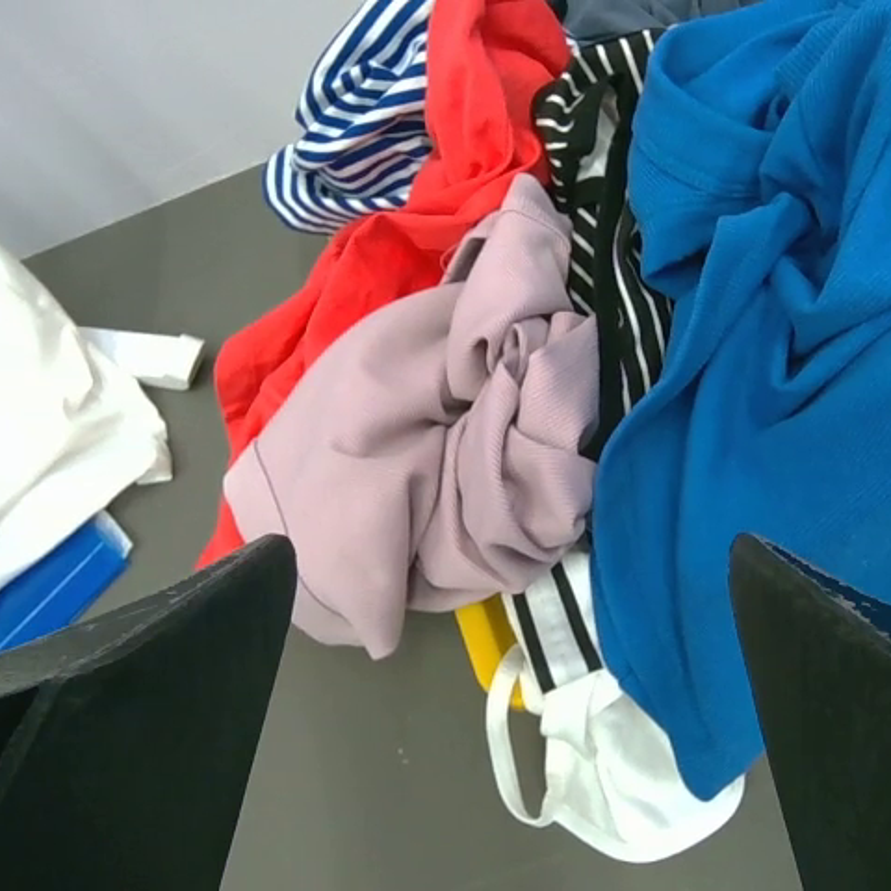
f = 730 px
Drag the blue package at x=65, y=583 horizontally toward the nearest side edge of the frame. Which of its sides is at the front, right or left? left
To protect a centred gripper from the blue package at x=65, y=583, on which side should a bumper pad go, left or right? left
